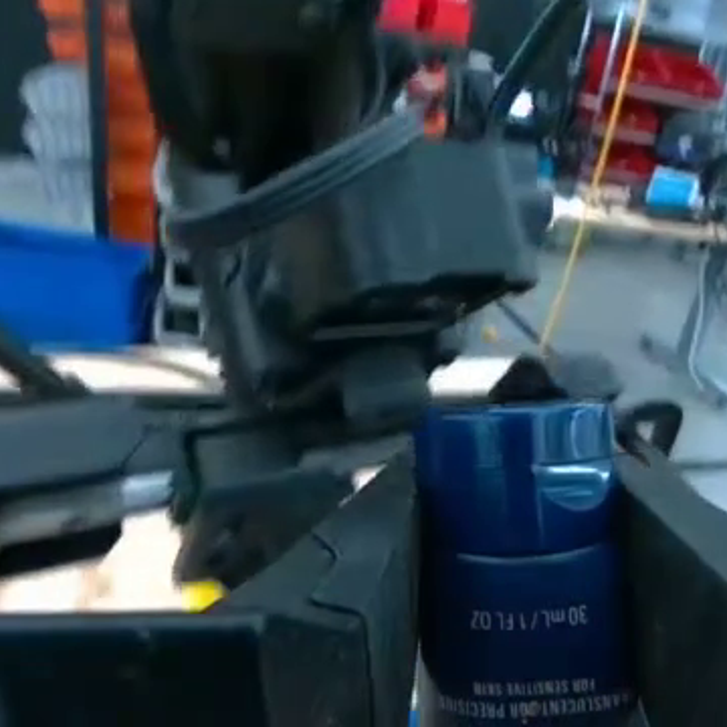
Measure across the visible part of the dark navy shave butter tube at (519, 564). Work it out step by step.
Real size ≈ 2.6 cm
Edge pixels: (422, 566), (618, 563)
Apparent size = √((618 − 422)² + (566 − 563)²) = 196 px
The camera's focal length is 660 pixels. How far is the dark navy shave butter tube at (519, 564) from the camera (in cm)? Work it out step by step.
Distance from the camera = focal length × real size ÷ apparent size = 660 × 2.6 ÷ 196 = 8.8 cm
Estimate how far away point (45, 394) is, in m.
0.509
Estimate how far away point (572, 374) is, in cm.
20.9
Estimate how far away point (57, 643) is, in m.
0.035
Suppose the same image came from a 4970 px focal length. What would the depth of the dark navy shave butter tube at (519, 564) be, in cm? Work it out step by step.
Distance from the camera = focal length × real size ÷ apparent size = 4970 × 2.6 ÷ 196 = 65.9 cm
